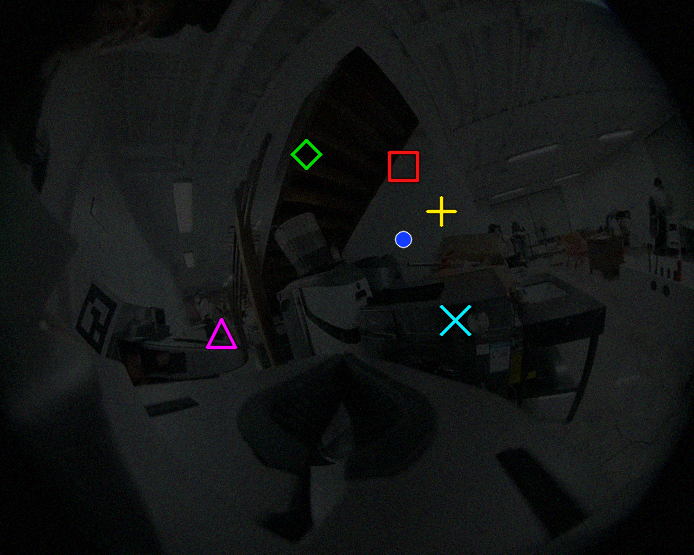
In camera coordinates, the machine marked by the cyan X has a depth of 0.46m.
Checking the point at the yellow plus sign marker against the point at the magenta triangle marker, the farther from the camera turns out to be the point at the magenta triangle marker.
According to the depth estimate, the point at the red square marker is 1.74m from the camera.
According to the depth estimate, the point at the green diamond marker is 1.20m from the camera.
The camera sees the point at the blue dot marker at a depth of 1.96m.
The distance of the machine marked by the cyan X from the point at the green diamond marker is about 1.57m.
